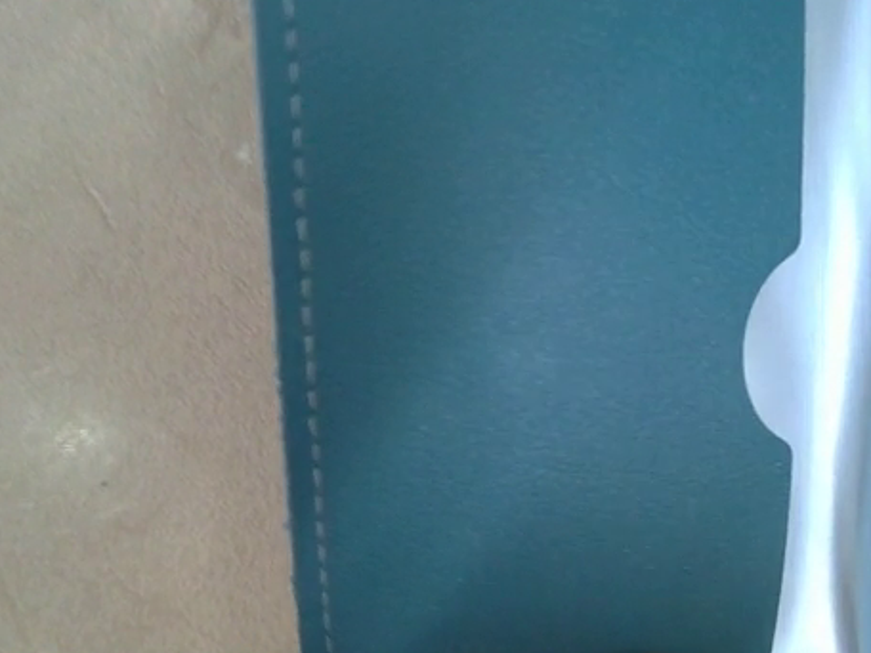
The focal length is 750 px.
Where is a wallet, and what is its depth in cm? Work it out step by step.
Location: (535, 172)
Edges: (279, 372), (742, 372)
Size in the image = 742 - 279 = 463 px
Physical size: about 6.1 cm
Depth = focal length * physical size / size in the image = 750 * 6.1 / 463 = 9.9 cm
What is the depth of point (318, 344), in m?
0.100
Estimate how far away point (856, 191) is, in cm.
9.2
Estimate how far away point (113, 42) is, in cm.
12.3
